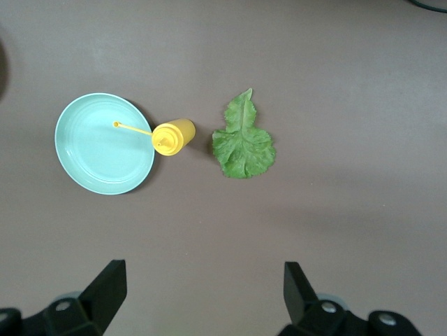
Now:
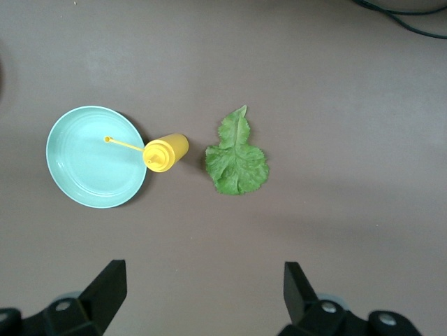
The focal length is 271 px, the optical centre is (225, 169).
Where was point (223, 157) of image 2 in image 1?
[229, 141]
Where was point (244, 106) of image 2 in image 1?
[250, 89]
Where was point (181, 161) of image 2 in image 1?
[189, 146]
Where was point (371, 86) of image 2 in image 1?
[377, 65]
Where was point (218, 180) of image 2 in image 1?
[226, 164]
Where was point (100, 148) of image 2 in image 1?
[108, 135]
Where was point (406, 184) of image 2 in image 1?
[413, 163]
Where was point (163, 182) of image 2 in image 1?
[171, 166]
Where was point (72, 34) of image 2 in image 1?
[75, 21]
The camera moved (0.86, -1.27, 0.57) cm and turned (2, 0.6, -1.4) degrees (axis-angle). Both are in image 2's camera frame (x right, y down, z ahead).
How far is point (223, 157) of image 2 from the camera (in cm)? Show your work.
Same point in image 1: (229, 141)
Lens distortion: small
With the camera's turn undone = (229, 141) rotated by (-2, -0.6, 1.4) degrees = (227, 151)
Disparity in y = 151 − 157 = -6 px, too small to triangulate
Depth ≈ 51.9 cm
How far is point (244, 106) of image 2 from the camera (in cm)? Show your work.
Same point in image 1: (250, 89)
Lens distortion: small
With the camera's turn undone = (250, 89) rotated by (-2, -0.6, 1.4) degrees = (249, 100)
Disparity in y = 100 − 106 = -6 px, too small to triangulate
Depth ≈ 50.6 cm
